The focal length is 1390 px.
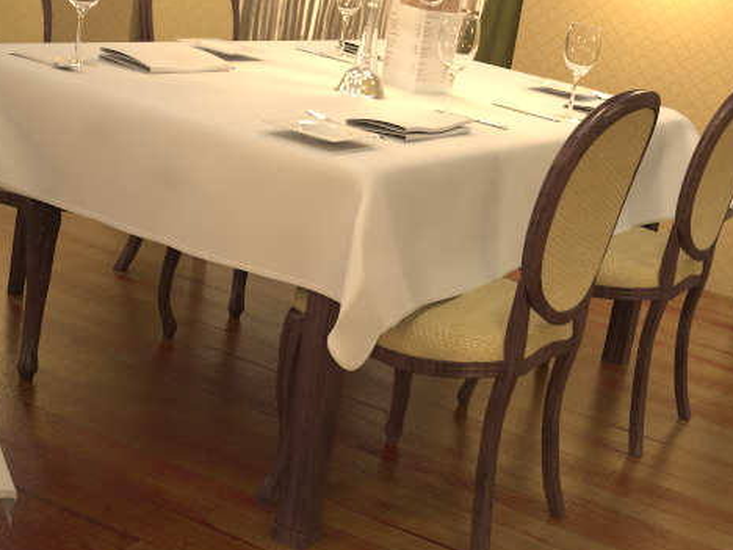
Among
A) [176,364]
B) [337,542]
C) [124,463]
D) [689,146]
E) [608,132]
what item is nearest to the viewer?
[608,132]

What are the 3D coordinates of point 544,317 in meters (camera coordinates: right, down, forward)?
(0.33, 0.08, 2.59)

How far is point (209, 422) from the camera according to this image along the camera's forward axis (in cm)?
319

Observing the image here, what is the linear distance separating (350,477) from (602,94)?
4.79ft

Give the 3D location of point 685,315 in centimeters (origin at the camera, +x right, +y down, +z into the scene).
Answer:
(83, 11, 357)

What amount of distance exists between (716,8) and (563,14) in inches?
23.6

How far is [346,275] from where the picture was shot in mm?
2371

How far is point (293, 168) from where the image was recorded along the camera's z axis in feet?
8.18

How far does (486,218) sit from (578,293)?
0.89 ft

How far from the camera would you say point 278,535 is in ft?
8.77

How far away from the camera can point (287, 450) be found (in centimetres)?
263

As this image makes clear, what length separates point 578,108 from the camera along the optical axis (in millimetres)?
3576

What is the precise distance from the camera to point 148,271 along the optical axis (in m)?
4.21

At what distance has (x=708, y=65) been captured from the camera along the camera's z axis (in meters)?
4.92

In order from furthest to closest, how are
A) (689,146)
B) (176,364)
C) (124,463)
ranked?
(689,146) > (176,364) > (124,463)

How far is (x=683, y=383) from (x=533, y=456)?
59 cm

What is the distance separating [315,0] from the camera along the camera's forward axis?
597cm

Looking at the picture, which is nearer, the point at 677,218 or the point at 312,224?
the point at 312,224

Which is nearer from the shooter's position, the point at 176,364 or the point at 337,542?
the point at 337,542

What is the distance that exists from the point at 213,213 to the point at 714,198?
1369 mm

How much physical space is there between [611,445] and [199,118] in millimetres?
1398

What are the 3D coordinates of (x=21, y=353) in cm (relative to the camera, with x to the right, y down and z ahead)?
(-78, 18, 327)

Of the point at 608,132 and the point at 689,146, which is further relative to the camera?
the point at 689,146
